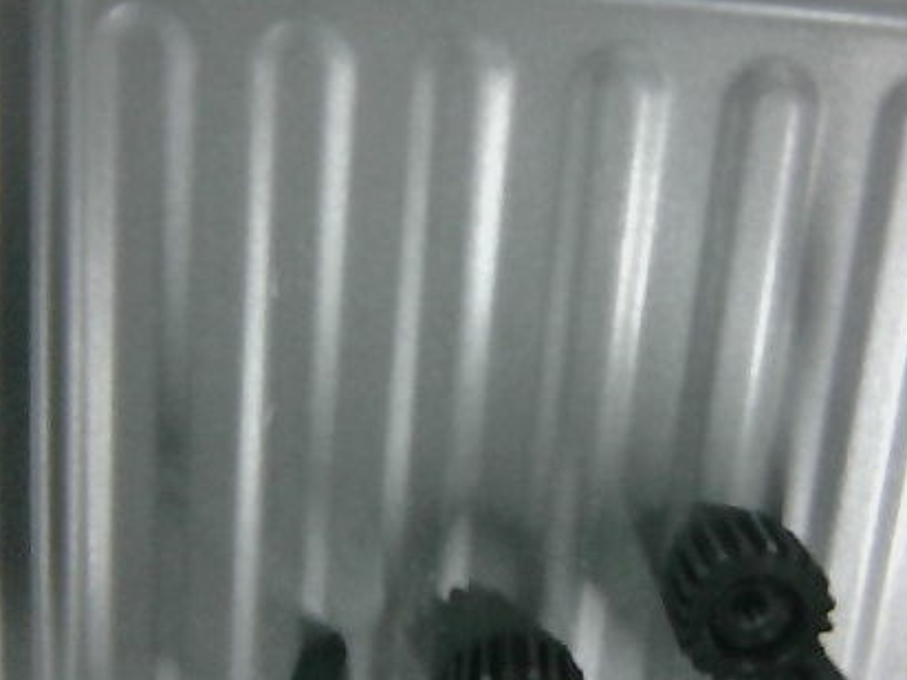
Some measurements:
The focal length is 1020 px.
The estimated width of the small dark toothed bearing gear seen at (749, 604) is 2.2 cm.
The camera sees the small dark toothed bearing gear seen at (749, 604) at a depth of 13.8 cm.
